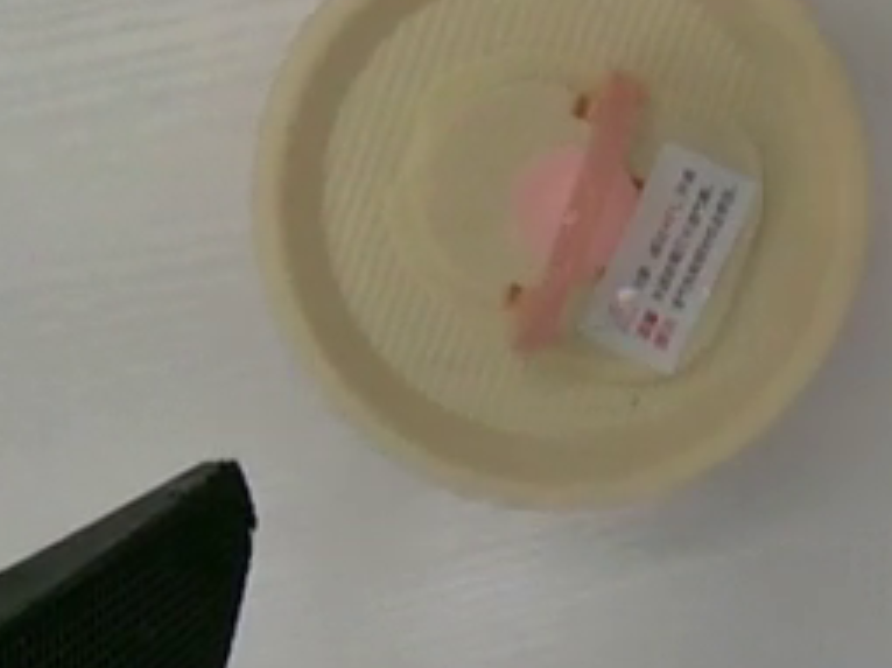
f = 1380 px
<question>I'd like to know the width of the white label near (645,309).</question>
<answer>Roughly 2.0 centimeters.</answer>
<question>How long is the white label near (645,309) physically?</question>
<answer>Roughly 4.1 centimeters.</answer>
<question>Estimate the camera's range to the white label near (645,309).</question>
<answer>Roughly 26.2 centimeters.</answer>
